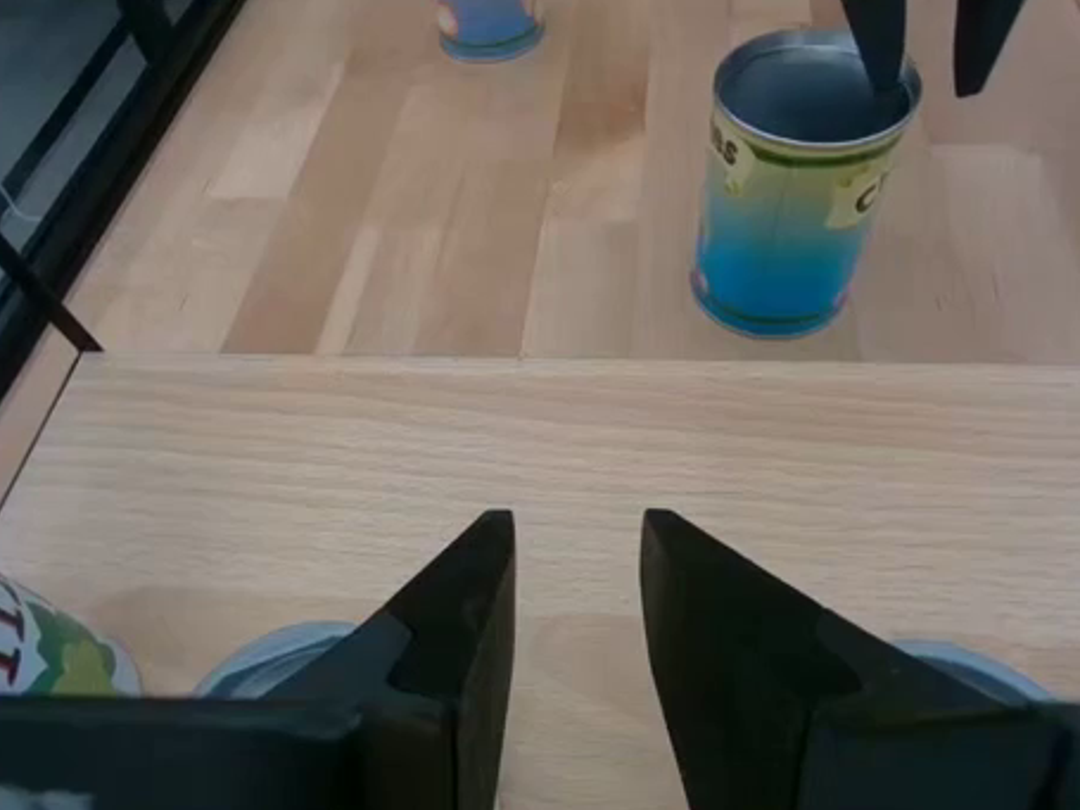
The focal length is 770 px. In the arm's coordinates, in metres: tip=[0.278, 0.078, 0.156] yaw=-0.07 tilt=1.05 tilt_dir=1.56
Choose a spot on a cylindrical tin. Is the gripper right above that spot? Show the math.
Cylindrical tin: pixel (487, 13)
Where the gripper would land: (596, 763)
Gap right in the picture ≈ -0.030 m
Gap up in the picture ≈ 0.404 m
Picture right, in the arm's axes = (cos(yaw), sin(yaw)) = (cos(-0.07), sin(-0.07)) = (0.998, -0.070)
Picture up, in the arm's axes = (-sin(yaw), cos(yaw)) = (0.070, 0.998)
Move = gap right × picture right + gap up × picture up = -0.030 × (0.998, -0.070) + 0.404 × (0.070, 0.998) = (-0.002, 0.405) m
New position = tip + move = (0.278, 0.078) + (-0.002, 0.405) = (0.276, 0.483) m
Distance to move = √((-0.002)² + 0.405²) = 0.405 m
Lined up (within 0.02 m)? 0.405 ≥ 0.02, so no
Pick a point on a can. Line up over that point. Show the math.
Can: pixel (805, 134)
Where the gripper would land: (596, 763)
Gap right in the picture ≈ 0.086 m
Gap up in the picture ≈ 0.179 m
Picture right, in the arm's axes = (cos(yaw), sin(yaw)) = (cos(-0.07), sin(-0.07)) = (0.998, -0.070)
Picture up, in the arm's axes = (-sin(yaw), cos(yaw)) = (0.070, 0.998)
Move = gap right × picture right + gap up × picture up = 0.086 × (0.998, -0.070) + 0.179 × (0.070, 0.998) = (0.098, 0.173) m
New position = tip + move = (0.278, 0.078) + (0.098, 0.173) = (0.376, 0.251) m
Distance to move = √(0.098² + 0.173²) = 0.199 m
Lined up already (within 0.02 m)? 0.199 ≥ 0.02, so no
